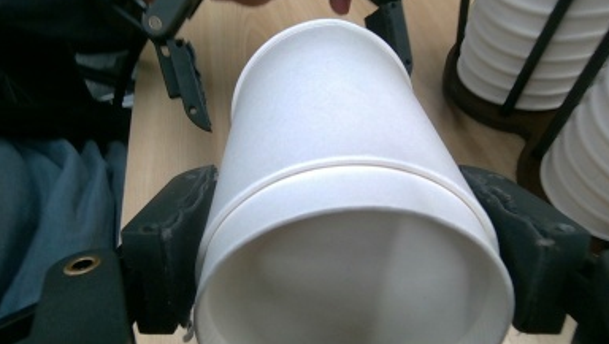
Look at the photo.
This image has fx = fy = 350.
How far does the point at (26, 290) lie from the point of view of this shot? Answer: Its depth is about 213 millimeters.
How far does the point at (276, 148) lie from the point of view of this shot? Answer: Its depth is about 69 millimeters.
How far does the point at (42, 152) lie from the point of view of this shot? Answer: Its depth is about 295 millimeters.
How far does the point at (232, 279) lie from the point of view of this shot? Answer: Its depth is about 71 millimeters.
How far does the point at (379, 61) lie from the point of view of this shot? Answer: Its depth is about 99 millimeters.
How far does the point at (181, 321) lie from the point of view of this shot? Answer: Its depth is about 72 millimeters.
